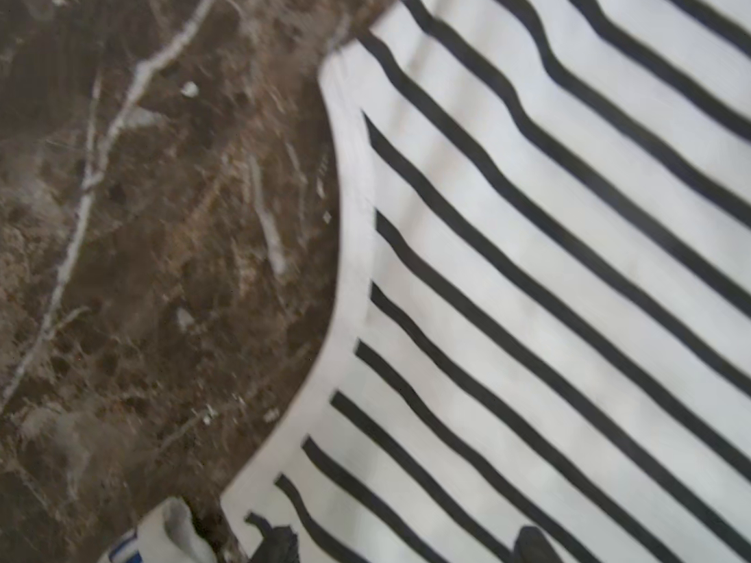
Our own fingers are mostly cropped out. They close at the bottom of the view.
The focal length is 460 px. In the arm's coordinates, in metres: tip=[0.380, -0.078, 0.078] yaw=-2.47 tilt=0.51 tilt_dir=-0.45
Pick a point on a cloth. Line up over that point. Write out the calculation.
Cloth: at (699, 331)
Going straight down, the gripper lands at: (450, 441)
Offset right in the image ≈ 0.078 m
Offset up in the image ≈ 0.037 m
Image right, in the arm's axes = (cos(yaw), sin(yaw)) = (cos(-2.47), sin(-2.47)) = (-0.783, -0.622)
Image up, in the arm's axes = (-sin(yaw), cos(yaw)) = (0.622, -0.783)
Move = offset right × image right + offset up × image up = 0.078 × (-0.783, -0.622) + 0.037 × (0.622, -0.783) = (-0.038, -0.077) m
New position = tip + move = (0.380, -0.078) + (-0.038, -0.077) = (0.342, -0.155) m
Length of the move = √((-0.038)² + (-0.077)²) = 0.086 m
Lined up to begin with (within 0.02 m)? 0.086 ≥ 0.02, so no
